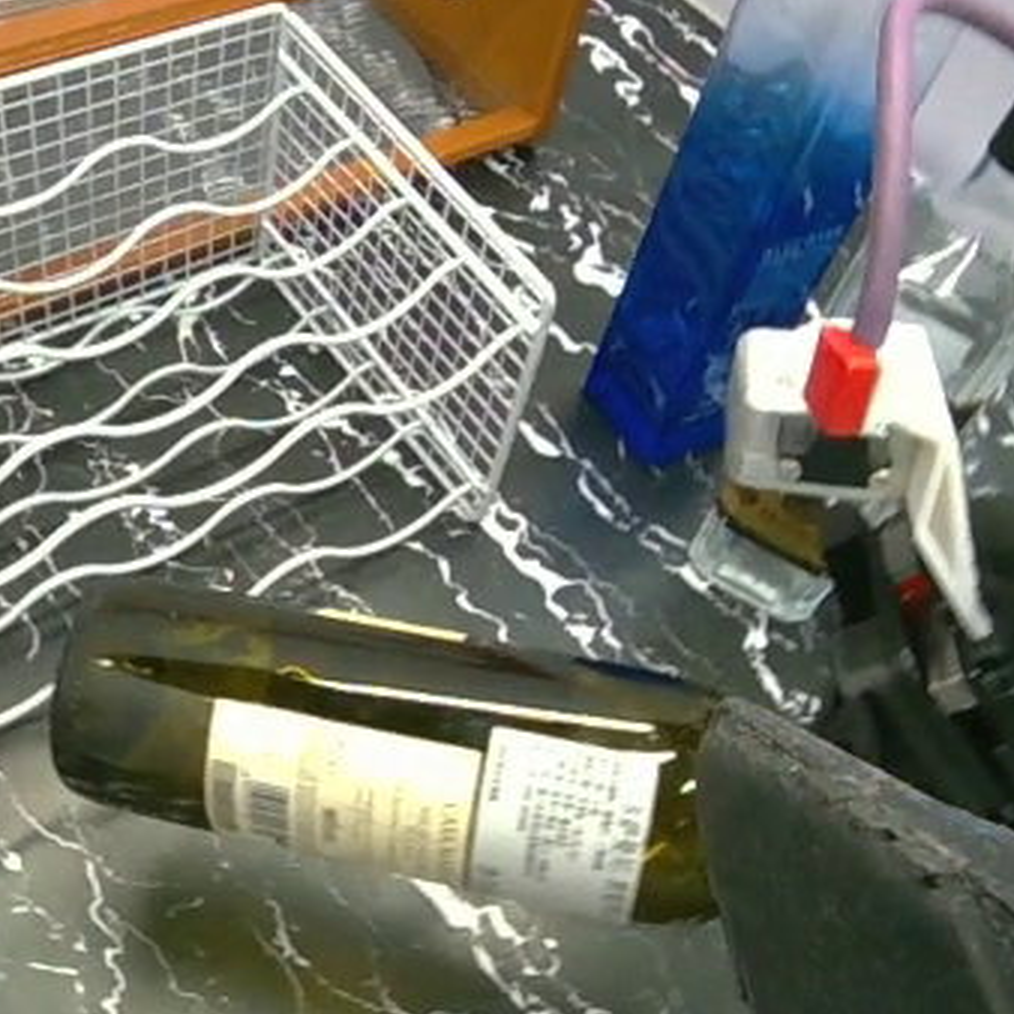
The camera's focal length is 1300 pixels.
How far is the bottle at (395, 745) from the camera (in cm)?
37.6
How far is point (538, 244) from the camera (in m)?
0.719
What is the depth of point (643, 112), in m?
0.797
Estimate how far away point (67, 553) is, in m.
0.570
